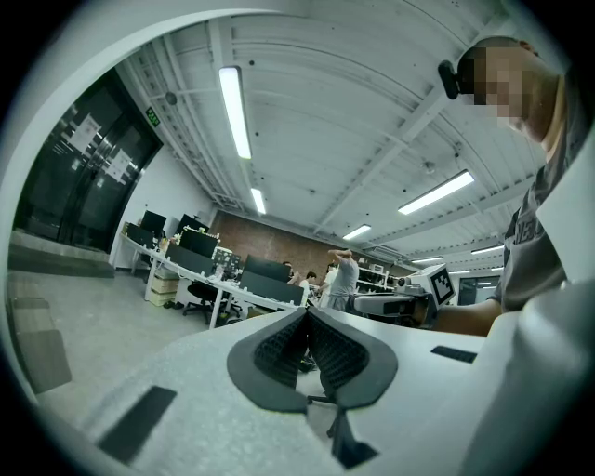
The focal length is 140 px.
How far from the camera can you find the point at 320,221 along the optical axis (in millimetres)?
4327

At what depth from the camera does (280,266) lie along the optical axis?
184.7 centimetres

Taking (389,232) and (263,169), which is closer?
(263,169)

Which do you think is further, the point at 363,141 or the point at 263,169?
the point at 263,169

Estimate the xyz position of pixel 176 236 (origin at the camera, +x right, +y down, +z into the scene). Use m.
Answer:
(-1.961, -0.015, 1.805)

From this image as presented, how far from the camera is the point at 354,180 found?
224.8cm

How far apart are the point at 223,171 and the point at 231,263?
2215 millimetres

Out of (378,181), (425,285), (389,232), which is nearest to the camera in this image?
(425,285)

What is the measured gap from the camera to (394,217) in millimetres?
2879

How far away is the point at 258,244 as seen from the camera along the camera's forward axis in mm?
4595

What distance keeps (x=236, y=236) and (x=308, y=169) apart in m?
3.373

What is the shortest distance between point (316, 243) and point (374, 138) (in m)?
3.763

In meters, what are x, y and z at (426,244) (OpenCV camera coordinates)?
(3.940, 0.203, 3.530)

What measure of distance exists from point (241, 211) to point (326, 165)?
3610 millimetres

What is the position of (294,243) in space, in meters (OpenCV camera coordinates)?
(-0.200, 0.190, 4.769)

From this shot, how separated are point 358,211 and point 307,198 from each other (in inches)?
49.65

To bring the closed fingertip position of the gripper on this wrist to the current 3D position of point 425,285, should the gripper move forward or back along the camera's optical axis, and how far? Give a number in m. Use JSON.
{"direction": "forward", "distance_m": 0.082}

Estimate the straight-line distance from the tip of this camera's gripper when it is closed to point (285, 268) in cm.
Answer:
179.4

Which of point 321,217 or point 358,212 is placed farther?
point 321,217

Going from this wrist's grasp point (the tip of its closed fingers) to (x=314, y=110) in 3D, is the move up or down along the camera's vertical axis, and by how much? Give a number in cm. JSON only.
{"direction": "up", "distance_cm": 150.8}

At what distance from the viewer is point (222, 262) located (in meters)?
1.824

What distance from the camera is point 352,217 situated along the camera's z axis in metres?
3.518

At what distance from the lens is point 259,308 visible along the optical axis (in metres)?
1.816

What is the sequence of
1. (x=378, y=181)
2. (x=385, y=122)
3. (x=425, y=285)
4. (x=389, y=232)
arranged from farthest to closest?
(x=389, y=232) > (x=378, y=181) > (x=385, y=122) > (x=425, y=285)

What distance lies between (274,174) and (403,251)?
511.2cm

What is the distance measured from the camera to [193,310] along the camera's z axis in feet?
6.103

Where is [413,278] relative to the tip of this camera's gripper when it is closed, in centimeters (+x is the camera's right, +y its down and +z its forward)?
(21.7, 2.8, 12.0)
